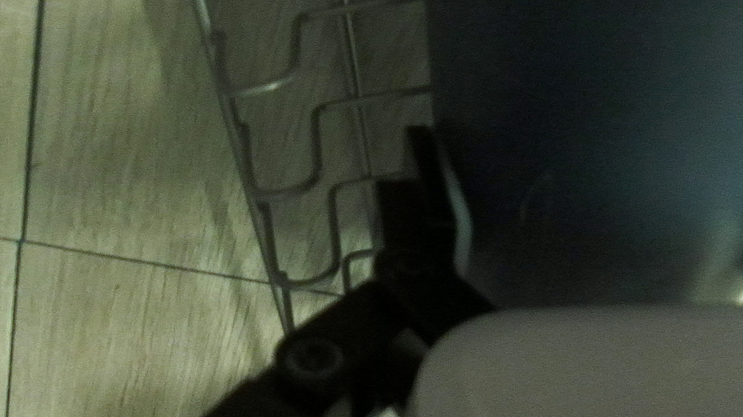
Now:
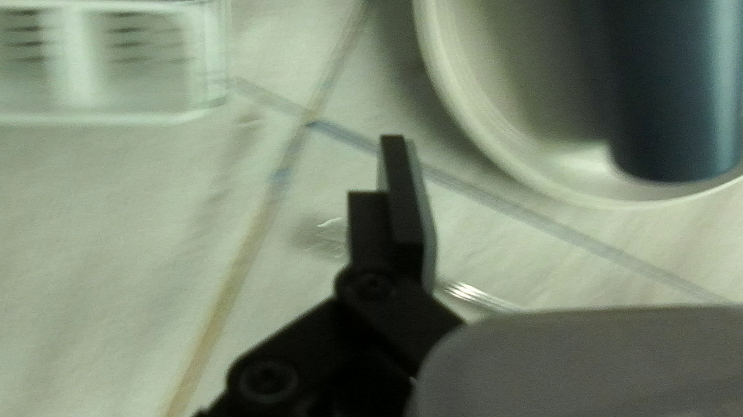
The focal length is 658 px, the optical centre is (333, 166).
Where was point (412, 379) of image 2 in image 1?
on the gripper
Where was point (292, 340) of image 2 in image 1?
on the gripper
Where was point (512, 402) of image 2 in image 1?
on the gripper
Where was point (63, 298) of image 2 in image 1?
out of view
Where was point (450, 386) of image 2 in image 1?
on the gripper
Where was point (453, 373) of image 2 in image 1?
on the gripper
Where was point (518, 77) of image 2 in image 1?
out of view
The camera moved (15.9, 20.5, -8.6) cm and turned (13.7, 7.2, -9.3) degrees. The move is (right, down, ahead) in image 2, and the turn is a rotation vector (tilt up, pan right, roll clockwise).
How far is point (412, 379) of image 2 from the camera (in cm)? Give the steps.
Same point in image 1: it moves with the camera, so can't triangulate
Depth by eye ≈ 8.9 cm
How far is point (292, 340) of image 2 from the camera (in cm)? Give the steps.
Same point in image 1: it moves with the camera, so can't triangulate
Depth by eye ≈ 10.2 cm
